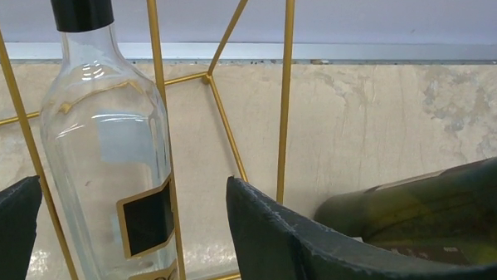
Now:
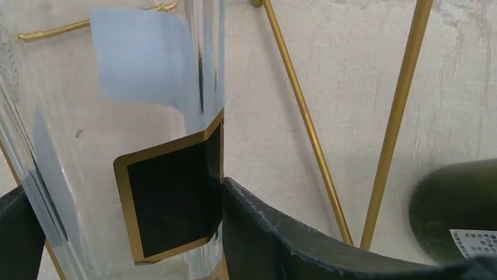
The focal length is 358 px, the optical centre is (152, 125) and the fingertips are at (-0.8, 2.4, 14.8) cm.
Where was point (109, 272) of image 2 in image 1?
[111, 267]
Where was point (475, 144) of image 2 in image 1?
[357, 180]
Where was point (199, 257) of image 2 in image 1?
[162, 254]
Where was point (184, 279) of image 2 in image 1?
[154, 269]
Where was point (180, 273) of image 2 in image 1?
[151, 266]
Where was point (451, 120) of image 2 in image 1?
[341, 163]
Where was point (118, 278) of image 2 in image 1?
[115, 271]
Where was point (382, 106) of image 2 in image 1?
[293, 155]
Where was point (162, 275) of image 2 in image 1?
[141, 267]
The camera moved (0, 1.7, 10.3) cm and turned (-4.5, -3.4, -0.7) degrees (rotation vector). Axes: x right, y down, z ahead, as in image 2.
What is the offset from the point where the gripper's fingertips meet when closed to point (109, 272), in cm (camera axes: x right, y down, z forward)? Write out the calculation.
Match in image 1: (111, 267)
Lens distortion: small
With the camera's turn undone = (111, 267) rotated by (4.5, 3.4, 0.7) degrees = (132, 234)
Parallax in y = 234 − 272 = -38 px
Pixels from centre = 234 − 125 = 109 px
Depth = (focal length × move down − pixels from centre × move ahead) ÷ parallax = (358 × 1.7 − 109 × 10.3) ÷ (-38) = (608.6 − 1122.7) ÷ (-38) = -514.1 ÷ (-38) = 13.5 cm
Right of the camera = (x − centre x) × depth ÷ focal length = (109 − 152) × 13.5 ÷ 358 = -1.6 cm
Down from the camera = (y − centre y) × depth ÷ focal length = (272 − 125) × 13.5 ÷ 358 = 5.5 cm
Offset = (right, down, depth) − fingertips = (-1.6, 5.5, 13.5) − (-0.8, 2.4, 14.8) = (-0.8, 3.1, -1.3) cm
Between the fingers? maybe
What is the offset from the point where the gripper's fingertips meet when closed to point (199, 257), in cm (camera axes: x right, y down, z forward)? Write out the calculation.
Match in image 1: (162, 254)
Lens distortion: small
With the camera's turn undone = (162, 254) rotated by (4.5, 3.4, 0.7) degrees = (181, 224)
Parallax in y = 224 − 257 = -33 px
Pixels from centre = 224 − 125 = 99 px
Depth = (focal length × move down − pixels from centre × move ahead) ÷ parallax = (358 × 1.7 − 99 × 10.3) ÷ (-33) = (608.6 − 1019.7) ÷ (-33) = -411.1 ÷ (-33) = 12.5 cm
Right of the camera = (x − centre x) × depth ÷ focal length = (199 − 152) × 12.5 ÷ 358 = 1.6 cm
Down from the camera = (y − centre y) × depth ÷ focal length = (257 − 125) × 12.5 ÷ 358 = 4.6 cm
Offset = (right, down, depth) − fingertips = (1.6, 4.6, 12.5) − (-0.8, 2.4, 14.8) = (2.4, 2.2, -2.3) cm
Between the fingers? maybe
